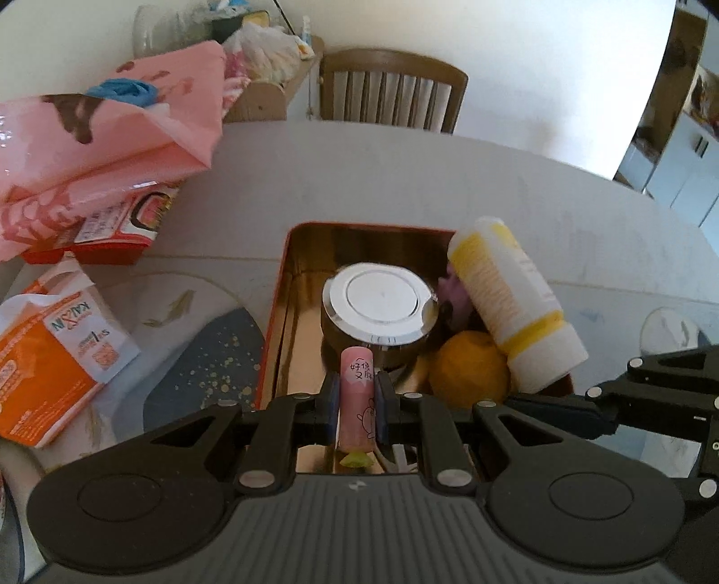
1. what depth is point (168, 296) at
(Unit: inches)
~10.4 inches.
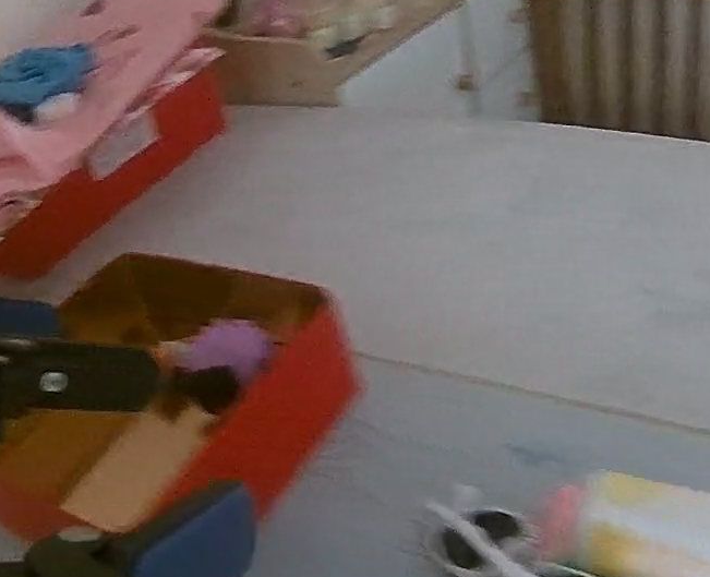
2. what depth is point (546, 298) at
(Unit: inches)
~19.2 inches.
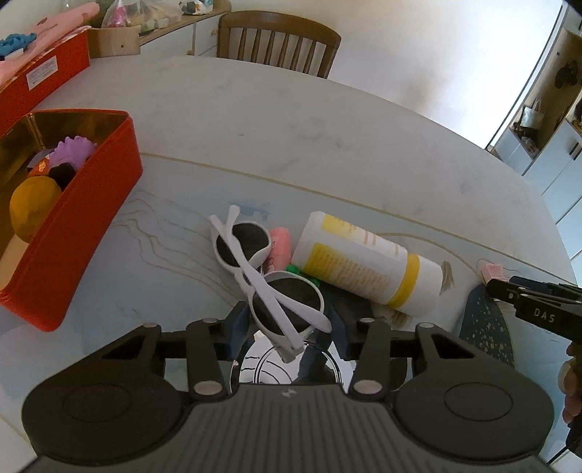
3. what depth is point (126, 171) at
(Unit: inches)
~7.9 inches.
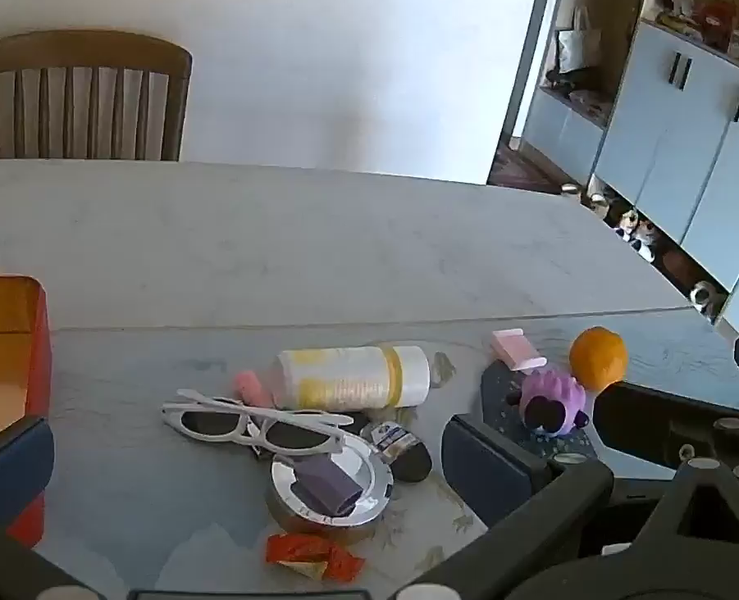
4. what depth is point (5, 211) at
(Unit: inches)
~21.1 inches.
